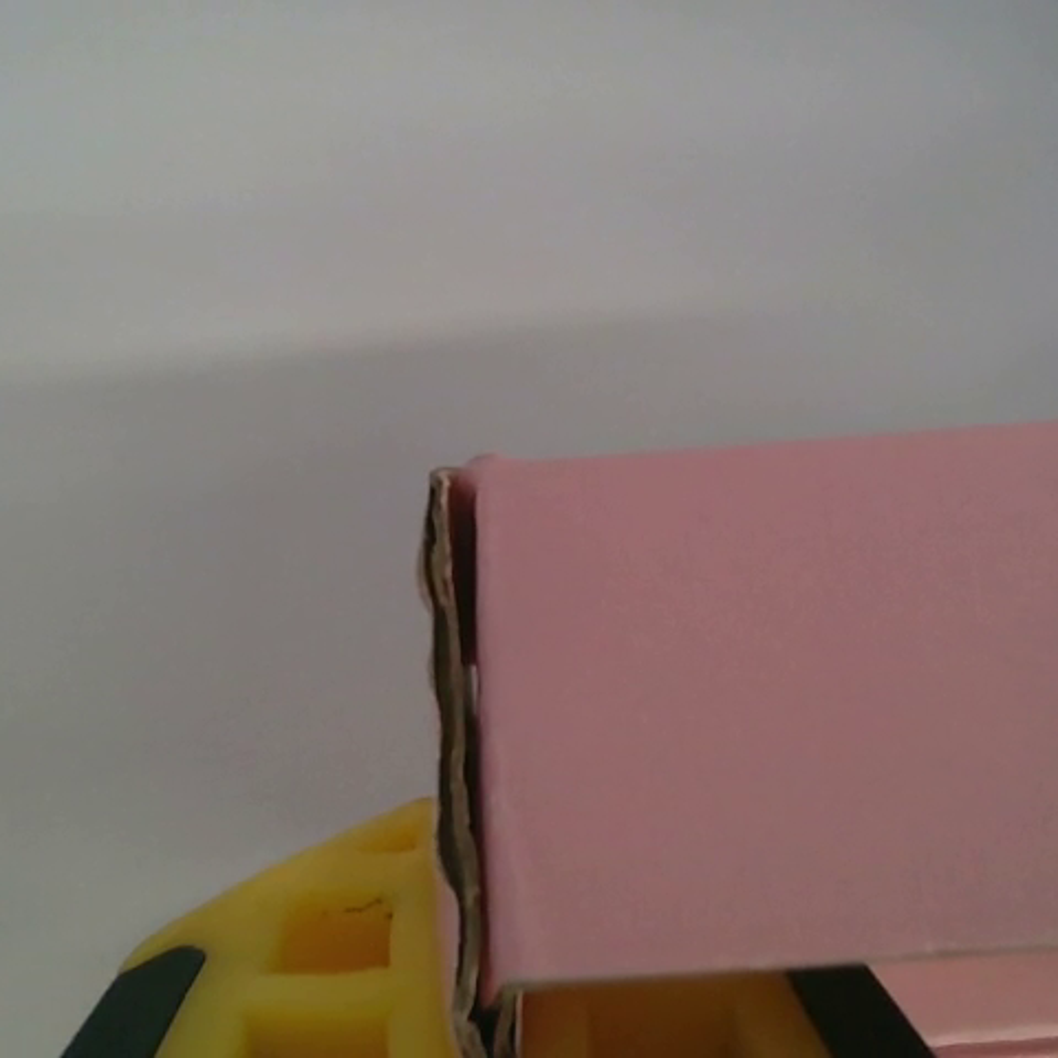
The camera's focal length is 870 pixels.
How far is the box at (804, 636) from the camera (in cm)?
7.2
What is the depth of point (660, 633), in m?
0.070
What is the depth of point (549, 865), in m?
0.061
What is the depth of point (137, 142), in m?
0.317
